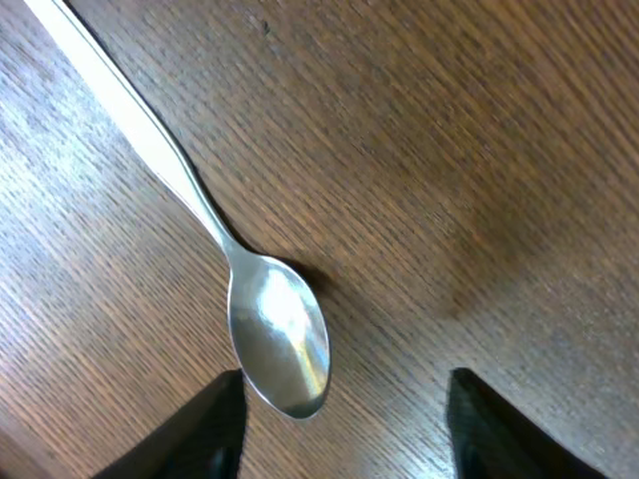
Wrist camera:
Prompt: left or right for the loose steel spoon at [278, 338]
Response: Easy: left.

